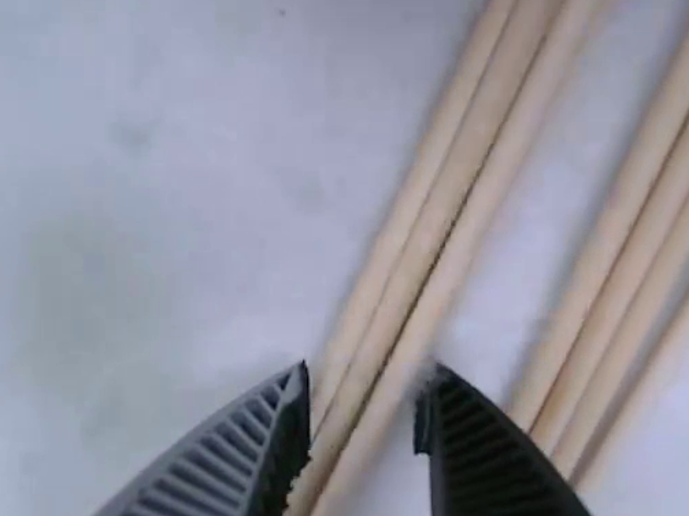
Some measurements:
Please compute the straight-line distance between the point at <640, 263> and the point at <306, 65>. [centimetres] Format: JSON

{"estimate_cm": 7.1}

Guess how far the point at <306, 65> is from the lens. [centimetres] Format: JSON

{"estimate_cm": 11.3}

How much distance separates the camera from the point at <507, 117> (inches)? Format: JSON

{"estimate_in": 4.4}

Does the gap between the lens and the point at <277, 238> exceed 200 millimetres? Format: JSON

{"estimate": false}

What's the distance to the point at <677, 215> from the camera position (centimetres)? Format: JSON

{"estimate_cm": 11.3}

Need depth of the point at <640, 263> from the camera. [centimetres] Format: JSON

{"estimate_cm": 11.5}

